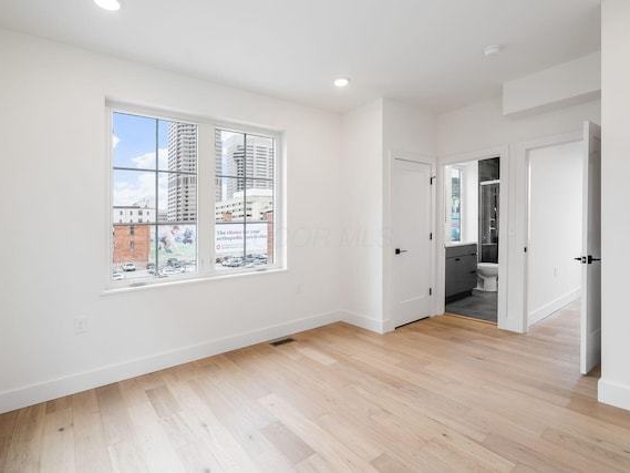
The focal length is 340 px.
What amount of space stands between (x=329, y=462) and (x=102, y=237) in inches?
92.6

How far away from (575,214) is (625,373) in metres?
3.68

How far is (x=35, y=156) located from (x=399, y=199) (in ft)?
11.2

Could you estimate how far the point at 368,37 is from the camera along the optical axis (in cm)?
257

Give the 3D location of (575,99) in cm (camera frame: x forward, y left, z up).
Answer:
(304, -240, 126)

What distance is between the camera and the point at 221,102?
3.37 meters

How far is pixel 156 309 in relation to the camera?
2999 mm

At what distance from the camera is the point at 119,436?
2048mm

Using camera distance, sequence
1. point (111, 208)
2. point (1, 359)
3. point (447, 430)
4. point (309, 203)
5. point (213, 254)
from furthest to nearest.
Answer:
1. point (309, 203)
2. point (213, 254)
3. point (111, 208)
4. point (1, 359)
5. point (447, 430)

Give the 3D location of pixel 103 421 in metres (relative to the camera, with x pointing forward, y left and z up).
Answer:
(2.21, 1.37, -1.20)

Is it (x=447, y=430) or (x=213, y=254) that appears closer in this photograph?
(x=447, y=430)

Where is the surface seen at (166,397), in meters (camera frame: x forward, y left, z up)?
(2.51, 1.10, -1.19)

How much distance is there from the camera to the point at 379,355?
3225 millimetres

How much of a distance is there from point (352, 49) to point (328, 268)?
246 cm

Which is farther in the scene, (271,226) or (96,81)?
(271,226)

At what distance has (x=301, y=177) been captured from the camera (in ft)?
13.1

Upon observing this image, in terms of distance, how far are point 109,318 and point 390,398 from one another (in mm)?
2298

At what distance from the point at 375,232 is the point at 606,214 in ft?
6.96

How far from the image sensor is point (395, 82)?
3393 millimetres

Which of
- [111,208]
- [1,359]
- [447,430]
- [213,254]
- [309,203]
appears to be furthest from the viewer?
[309,203]

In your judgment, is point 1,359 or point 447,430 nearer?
point 447,430

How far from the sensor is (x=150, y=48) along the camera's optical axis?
106 inches

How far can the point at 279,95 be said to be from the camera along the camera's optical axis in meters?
3.69
